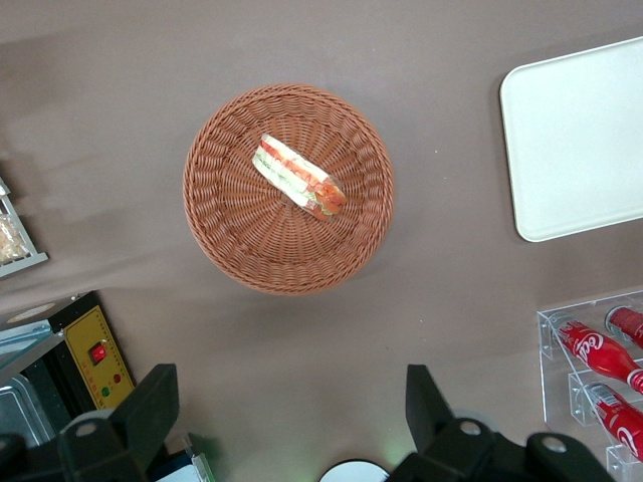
Find the round woven basket and give the pixel.
Answer: (x=220, y=210)
Where in the image do you see the cream tray, and how far from the camera (in m)?
Answer: (x=579, y=141), 0.588 m
Find a yellow panel and give the pixel.
Answer: (x=90, y=360)
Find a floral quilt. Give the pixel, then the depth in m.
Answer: I don't see the floral quilt anywhere in the frame.
